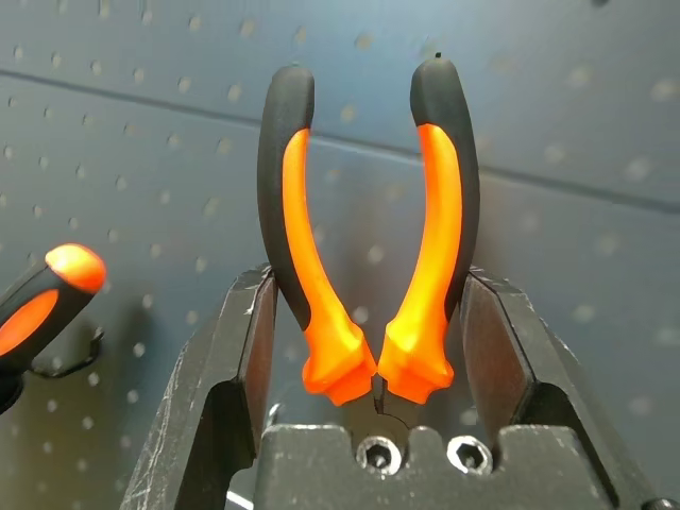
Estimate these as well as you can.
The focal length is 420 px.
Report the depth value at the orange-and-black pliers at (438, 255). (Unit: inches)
5.0 inches

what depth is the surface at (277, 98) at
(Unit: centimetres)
12.1 centimetres

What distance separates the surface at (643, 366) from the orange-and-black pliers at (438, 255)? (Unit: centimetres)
8.3 centimetres

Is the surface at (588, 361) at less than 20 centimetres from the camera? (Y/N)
Y

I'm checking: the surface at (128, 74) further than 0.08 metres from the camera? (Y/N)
Y

